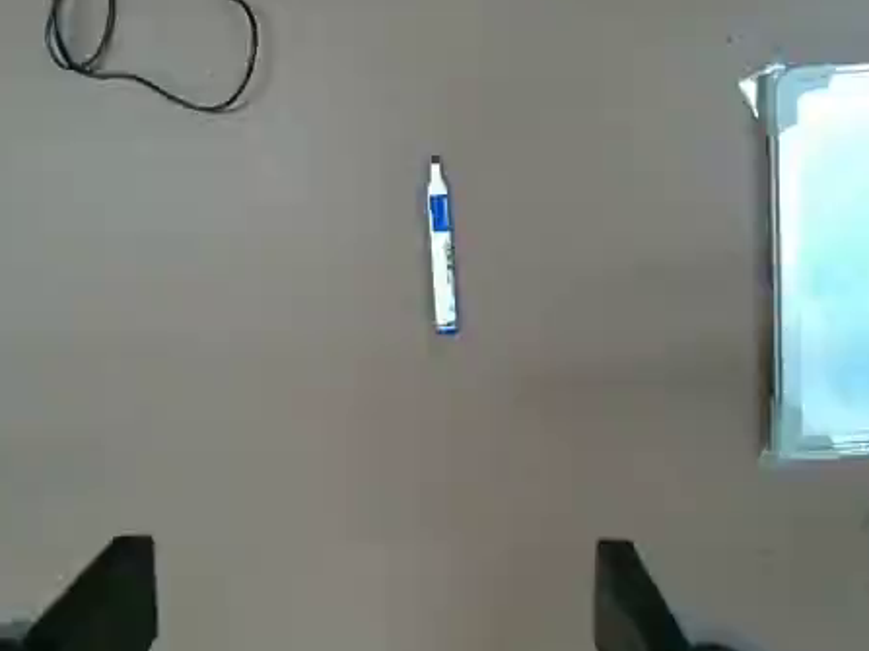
In the wrist camera image, what side-to-side and up-down translation aligns the tool tip with the marker?
A: right: 17 mm; up: 80 mm
B: right: 17 mm; down: 80 mm
A: right: 17 mm; up: 80 mm
